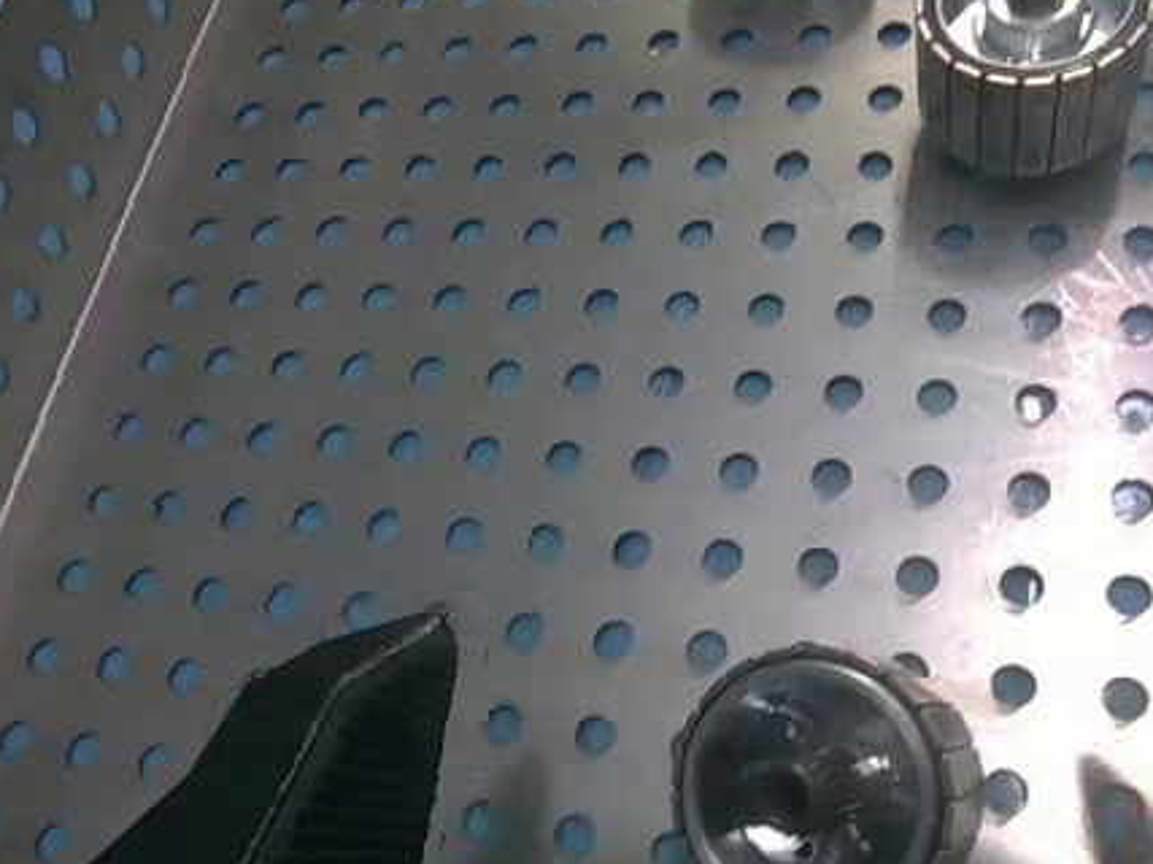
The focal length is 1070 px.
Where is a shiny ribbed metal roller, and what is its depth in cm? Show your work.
Position in the image: (1032, 6)
Edges: (919, 41), (1148, 41)
Size in pixels = 1148 - 919 = 229 px
Actual size ≈ 3.2 cm
Distance = focal length × actual size / size in pixels = 1070 × 3.2 / 229 = 15.0 cm
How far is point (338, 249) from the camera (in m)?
0.205
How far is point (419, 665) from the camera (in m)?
0.093
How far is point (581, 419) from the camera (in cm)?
17.8
